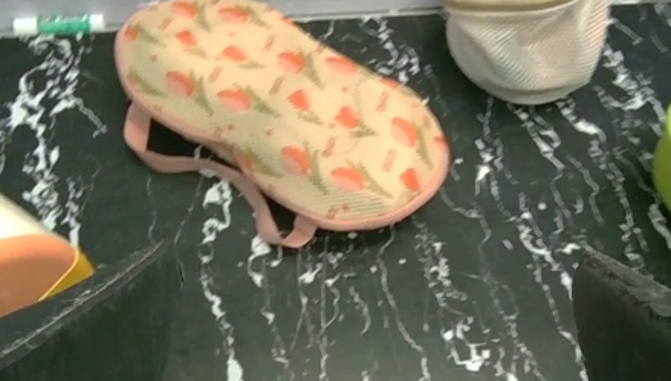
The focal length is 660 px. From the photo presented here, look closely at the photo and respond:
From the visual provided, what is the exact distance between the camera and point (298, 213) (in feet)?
1.79

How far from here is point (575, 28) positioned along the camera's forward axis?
0.63m

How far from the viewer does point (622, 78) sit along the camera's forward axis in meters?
0.72

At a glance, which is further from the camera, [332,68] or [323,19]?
[323,19]

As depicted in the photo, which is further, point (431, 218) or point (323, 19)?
point (323, 19)

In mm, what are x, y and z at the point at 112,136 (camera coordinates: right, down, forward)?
(-194, -47, 594)

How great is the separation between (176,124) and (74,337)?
1.533 ft

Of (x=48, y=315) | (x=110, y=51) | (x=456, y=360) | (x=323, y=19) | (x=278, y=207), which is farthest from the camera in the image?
(x=323, y=19)

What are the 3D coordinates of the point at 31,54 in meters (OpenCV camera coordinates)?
(-0.280, -0.126, 0.628)

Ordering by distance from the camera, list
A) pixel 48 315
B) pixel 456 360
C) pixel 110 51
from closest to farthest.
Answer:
pixel 48 315 < pixel 456 360 < pixel 110 51

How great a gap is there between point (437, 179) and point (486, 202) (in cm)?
7.2

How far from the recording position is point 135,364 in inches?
4.97

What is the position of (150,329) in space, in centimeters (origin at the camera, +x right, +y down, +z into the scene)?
(-3.7, 2.8, 13.5)

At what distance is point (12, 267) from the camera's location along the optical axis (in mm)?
304

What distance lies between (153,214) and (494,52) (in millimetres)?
348

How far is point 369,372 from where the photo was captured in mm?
515

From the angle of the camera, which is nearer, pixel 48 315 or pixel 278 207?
pixel 48 315

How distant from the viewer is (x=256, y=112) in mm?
561

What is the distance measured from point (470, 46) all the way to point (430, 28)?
0.284 ft

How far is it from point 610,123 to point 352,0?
0.31 m

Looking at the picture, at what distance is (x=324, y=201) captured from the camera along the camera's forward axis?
537 mm

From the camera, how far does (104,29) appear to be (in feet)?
2.15

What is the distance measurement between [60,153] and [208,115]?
13.5 centimetres
